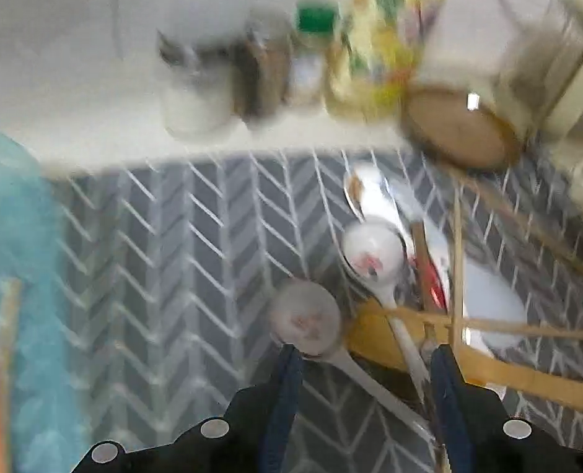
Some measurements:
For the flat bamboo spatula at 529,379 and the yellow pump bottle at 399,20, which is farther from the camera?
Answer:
The yellow pump bottle is further.
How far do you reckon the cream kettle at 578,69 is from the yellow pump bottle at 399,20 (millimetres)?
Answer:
Straight line: 175 millimetres.
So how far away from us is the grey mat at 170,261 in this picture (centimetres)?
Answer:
About 26.9 centimetres.
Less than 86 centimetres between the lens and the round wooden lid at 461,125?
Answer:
Yes
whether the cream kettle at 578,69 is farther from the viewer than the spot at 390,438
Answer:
Yes
